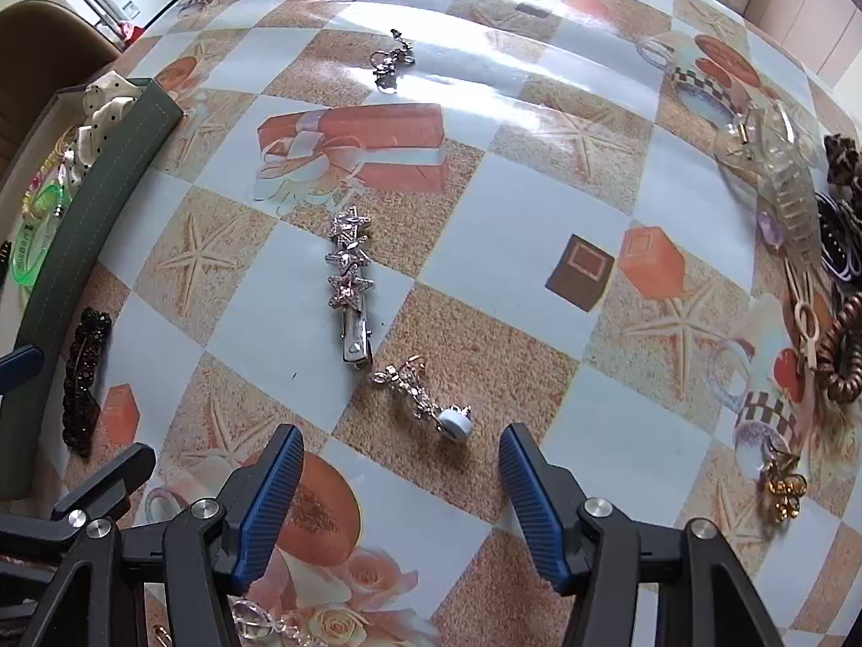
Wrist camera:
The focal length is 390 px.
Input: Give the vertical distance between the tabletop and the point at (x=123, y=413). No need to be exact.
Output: around 0 inches
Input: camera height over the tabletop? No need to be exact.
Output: around 5 inches
